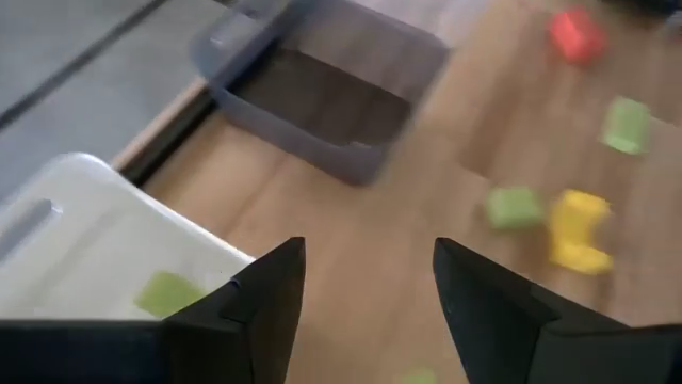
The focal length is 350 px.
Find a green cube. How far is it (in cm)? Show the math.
Location: (515, 209)
Endpoints: (513, 188), (515, 227)
Apparent span = √((515 − 513)² + (227 − 188)²) = 39 px
Physical span ≈ 3.5 cm
Distance = focal length × physical span ÷ apparent span = 350 × 3.5 ÷ 39 = 31.4 cm
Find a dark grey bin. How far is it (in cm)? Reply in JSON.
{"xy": [321, 69], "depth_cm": 39.5}
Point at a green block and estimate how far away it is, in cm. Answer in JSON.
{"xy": [626, 124], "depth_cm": 36.3}
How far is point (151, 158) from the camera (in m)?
0.315
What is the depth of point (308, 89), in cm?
38.1
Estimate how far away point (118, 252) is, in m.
0.287
